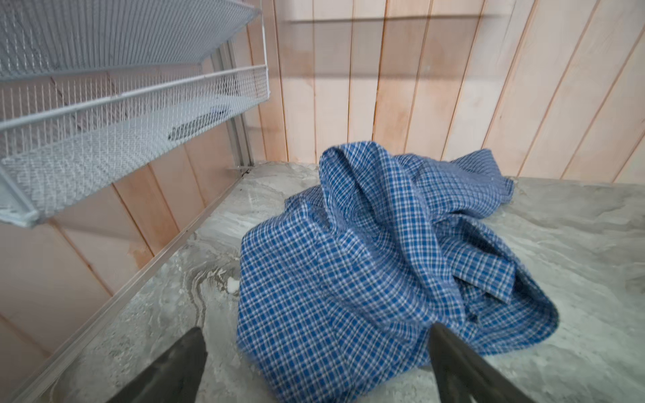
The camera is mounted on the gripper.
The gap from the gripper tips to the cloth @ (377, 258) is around 3.8 inches.
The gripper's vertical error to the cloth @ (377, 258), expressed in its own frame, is 1.0 inches down.
